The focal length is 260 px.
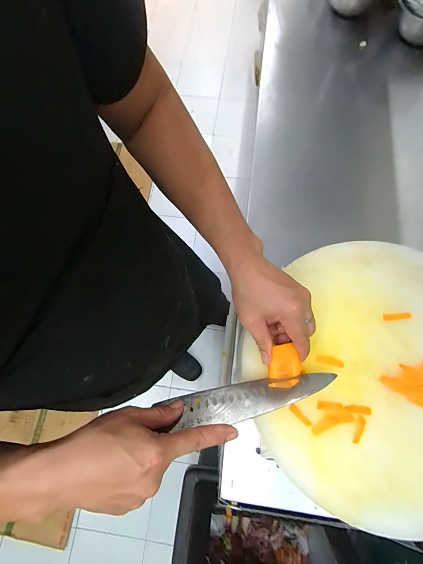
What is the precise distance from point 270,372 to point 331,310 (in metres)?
0.128

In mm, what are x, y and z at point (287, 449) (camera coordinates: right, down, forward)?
(92, 203, 310)

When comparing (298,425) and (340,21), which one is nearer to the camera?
(298,425)

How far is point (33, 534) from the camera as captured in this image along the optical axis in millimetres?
1083

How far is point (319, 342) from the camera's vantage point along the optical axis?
355 mm

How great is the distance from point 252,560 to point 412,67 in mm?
1396

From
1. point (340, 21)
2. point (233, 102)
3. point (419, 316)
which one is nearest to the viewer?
point (419, 316)

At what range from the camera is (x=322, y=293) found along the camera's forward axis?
0.373 metres

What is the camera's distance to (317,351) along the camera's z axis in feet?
1.151

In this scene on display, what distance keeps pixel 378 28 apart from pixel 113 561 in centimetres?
238.9

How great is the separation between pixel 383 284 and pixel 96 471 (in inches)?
15.76

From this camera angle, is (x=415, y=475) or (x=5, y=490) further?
(x=415, y=475)

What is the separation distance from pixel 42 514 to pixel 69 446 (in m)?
0.050

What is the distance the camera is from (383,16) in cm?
64.8

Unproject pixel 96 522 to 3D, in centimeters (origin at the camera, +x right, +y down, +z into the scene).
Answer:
(-49.4, 104.0, 109.5)

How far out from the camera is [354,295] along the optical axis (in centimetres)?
36.6

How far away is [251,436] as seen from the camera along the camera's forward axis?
568 mm

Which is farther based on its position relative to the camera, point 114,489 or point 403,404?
point 403,404

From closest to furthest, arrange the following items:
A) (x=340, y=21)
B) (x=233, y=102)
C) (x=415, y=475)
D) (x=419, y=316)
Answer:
1. (x=415, y=475)
2. (x=419, y=316)
3. (x=340, y=21)
4. (x=233, y=102)

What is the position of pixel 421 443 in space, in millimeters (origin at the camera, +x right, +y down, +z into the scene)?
(253, 195, 310)

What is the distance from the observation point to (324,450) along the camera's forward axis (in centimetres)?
31.1

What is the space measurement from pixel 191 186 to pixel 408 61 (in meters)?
0.789

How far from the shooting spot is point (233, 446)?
547 millimetres
